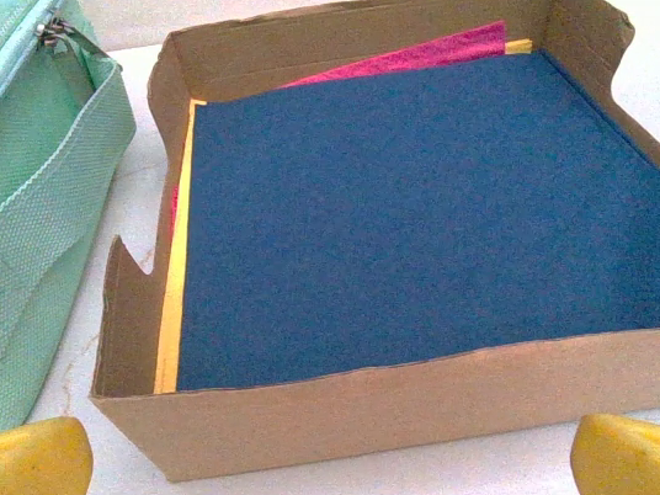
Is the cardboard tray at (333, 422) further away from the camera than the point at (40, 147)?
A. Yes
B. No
B
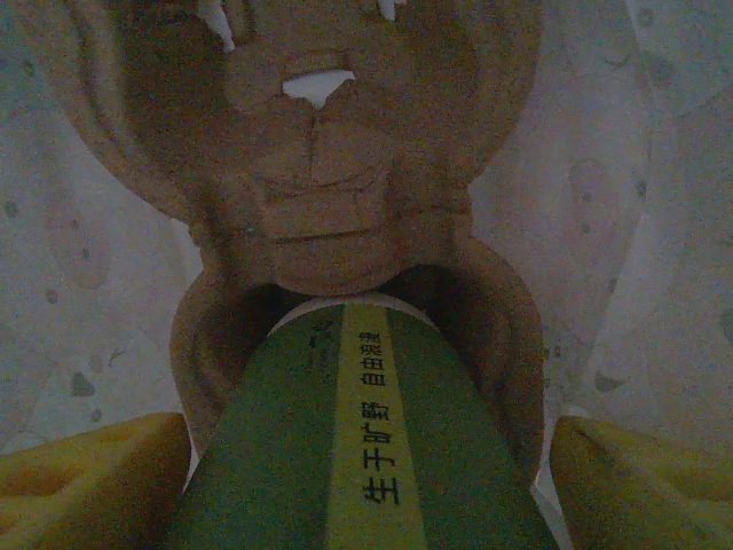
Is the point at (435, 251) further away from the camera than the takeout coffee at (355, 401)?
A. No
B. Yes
B
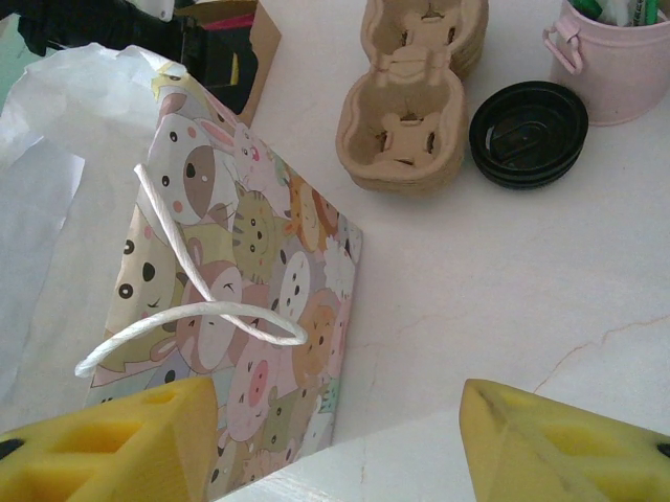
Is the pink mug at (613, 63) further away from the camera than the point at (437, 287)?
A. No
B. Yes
A
